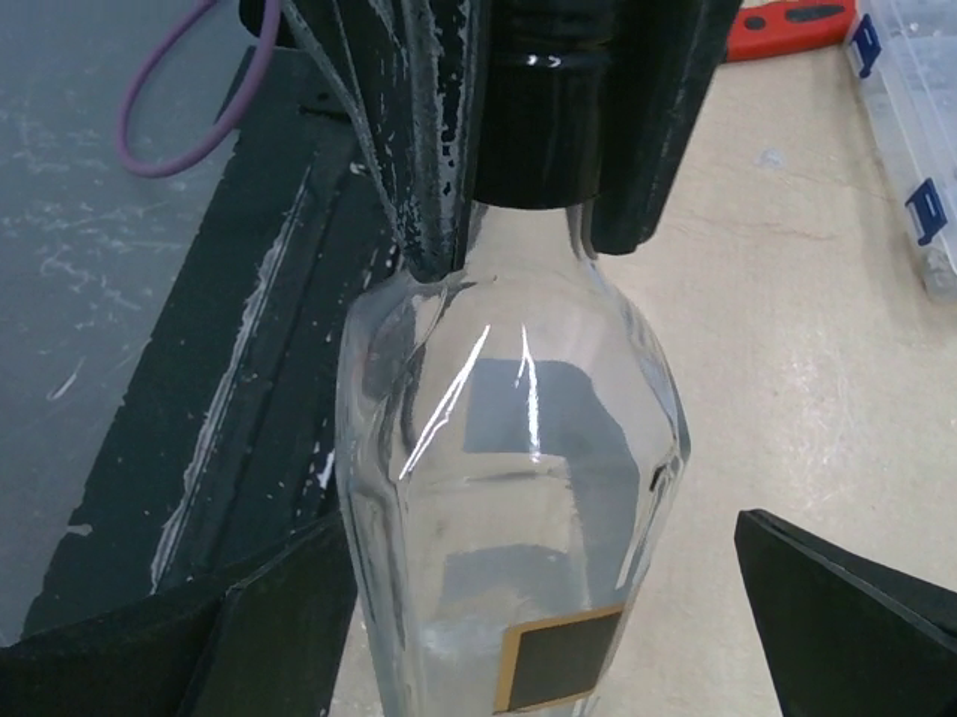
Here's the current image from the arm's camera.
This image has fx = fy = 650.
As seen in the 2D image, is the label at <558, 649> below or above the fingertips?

below

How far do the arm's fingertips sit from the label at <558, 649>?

~27 mm

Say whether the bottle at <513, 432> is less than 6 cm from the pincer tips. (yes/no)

yes

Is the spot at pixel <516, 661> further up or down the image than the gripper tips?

down

